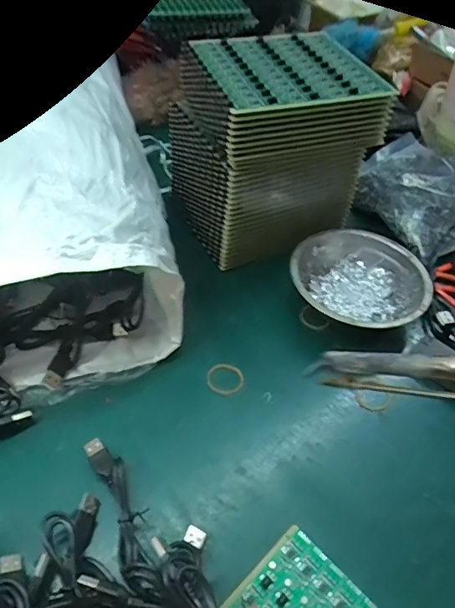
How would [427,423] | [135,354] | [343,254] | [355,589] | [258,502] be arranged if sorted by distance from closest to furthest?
[355,589]
[258,502]
[427,423]
[135,354]
[343,254]

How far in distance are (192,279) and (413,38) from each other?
553mm

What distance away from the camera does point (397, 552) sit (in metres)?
0.32

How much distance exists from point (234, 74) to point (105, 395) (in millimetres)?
300

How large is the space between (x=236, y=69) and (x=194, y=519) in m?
0.38

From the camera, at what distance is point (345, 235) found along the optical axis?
0.49 meters

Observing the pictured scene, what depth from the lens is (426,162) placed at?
1.807 feet

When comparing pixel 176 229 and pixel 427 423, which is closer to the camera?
pixel 427 423

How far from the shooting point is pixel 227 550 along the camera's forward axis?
0.31 meters

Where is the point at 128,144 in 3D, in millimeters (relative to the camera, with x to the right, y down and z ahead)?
(-97, -157, 461)

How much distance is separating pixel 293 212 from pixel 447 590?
353 millimetres

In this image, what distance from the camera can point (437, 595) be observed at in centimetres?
29.7

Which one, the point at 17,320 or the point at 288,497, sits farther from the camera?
the point at 17,320

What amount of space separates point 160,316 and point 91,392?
83 millimetres

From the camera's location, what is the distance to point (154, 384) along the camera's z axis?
393 mm

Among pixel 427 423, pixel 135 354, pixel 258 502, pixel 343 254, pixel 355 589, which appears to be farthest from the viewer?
pixel 343 254

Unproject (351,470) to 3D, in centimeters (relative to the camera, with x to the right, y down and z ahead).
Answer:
(9.3, 12.4, 35.2)

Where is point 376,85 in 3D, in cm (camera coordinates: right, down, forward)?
(13.6, -19.8, 42.6)

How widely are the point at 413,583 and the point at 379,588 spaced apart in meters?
0.02

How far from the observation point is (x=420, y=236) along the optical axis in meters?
0.50

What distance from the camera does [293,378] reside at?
0.40 m

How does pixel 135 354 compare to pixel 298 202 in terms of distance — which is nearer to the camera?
pixel 135 354

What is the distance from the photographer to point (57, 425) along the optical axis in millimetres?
367
